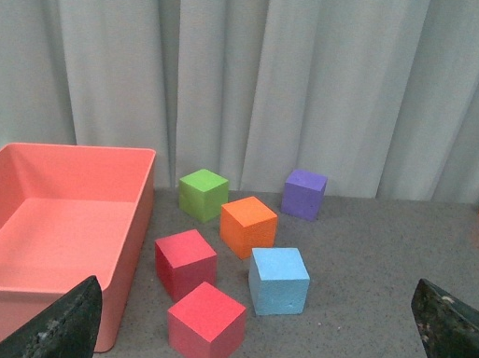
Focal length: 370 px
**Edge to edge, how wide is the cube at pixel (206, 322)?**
3.3 inches

